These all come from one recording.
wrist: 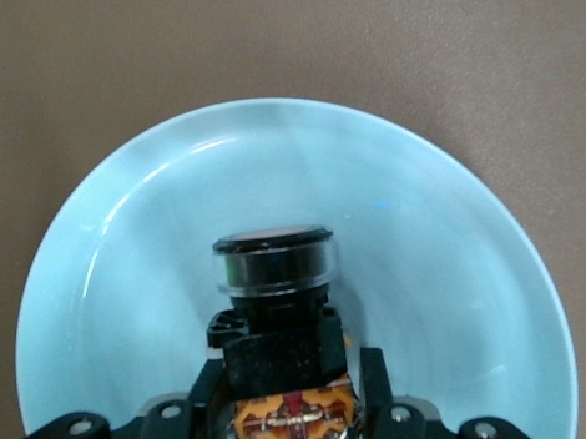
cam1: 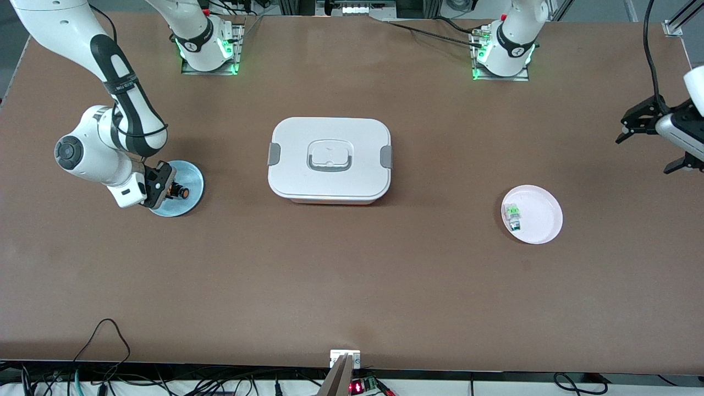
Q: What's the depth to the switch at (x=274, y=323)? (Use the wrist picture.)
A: 13.4 cm
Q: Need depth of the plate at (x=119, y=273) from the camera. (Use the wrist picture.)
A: 17.6 cm
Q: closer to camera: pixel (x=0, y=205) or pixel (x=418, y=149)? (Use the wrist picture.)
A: pixel (x=418, y=149)
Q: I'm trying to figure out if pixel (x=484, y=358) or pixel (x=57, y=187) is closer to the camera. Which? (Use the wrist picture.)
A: pixel (x=484, y=358)
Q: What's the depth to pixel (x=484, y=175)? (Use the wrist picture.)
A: 15.4 cm
